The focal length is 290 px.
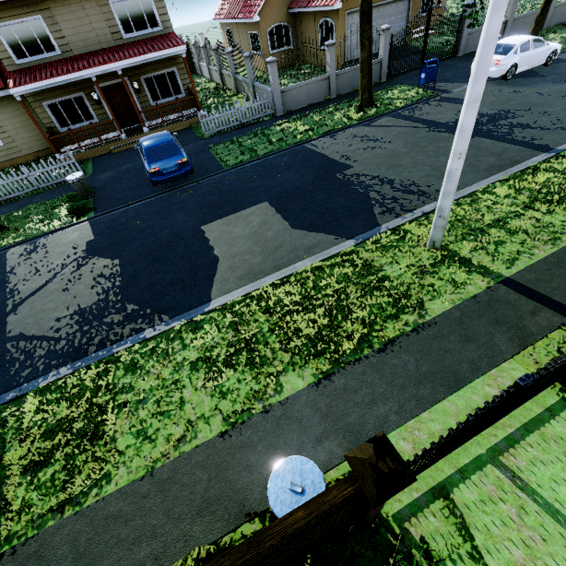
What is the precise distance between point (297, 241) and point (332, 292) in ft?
7.21

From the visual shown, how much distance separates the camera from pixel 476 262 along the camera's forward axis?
649 cm

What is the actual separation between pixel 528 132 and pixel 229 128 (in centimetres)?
1277

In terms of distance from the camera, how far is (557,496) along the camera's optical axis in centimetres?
361

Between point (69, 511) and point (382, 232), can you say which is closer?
point (69, 511)

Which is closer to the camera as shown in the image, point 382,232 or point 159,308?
point 159,308

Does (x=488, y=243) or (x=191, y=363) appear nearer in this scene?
(x=191, y=363)

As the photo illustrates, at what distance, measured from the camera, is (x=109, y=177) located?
13376 mm

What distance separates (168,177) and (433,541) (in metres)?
12.2

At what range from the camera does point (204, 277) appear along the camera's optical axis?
25.4 feet

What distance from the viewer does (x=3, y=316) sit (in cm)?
786

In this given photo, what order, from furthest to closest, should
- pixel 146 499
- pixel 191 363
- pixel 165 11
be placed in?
pixel 165 11 > pixel 191 363 > pixel 146 499

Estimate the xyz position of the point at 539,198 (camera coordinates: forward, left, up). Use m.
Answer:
(7.81, -6.74, 2.22)

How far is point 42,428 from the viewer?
538cm

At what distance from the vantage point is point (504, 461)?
3.95m

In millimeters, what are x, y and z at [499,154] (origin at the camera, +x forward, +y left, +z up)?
(9803, -7134, 4248)

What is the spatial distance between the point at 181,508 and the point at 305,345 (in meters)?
3.16

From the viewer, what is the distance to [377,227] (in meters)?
8.15

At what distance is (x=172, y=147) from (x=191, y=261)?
6.98 m

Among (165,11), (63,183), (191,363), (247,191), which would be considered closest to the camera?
(191,363)

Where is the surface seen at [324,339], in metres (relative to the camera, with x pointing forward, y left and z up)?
(5.76, -0.82, -1.11)

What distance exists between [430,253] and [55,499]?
8.45 metres

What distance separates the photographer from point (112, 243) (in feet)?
31.5
